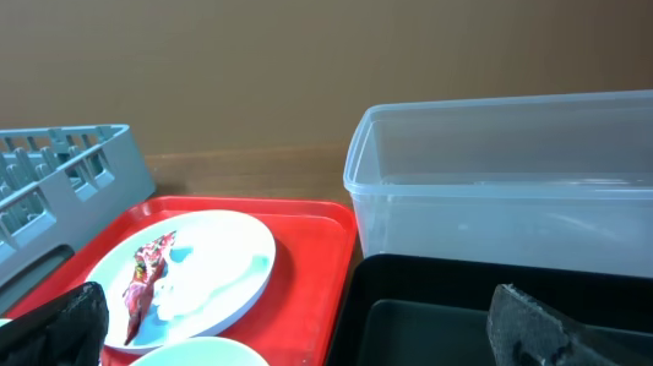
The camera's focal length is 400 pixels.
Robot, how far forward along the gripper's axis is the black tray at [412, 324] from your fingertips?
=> Around 15 centimetres forward.
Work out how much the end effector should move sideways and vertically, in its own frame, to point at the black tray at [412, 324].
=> Shift 9 centimetres right and 17 centimetres down.
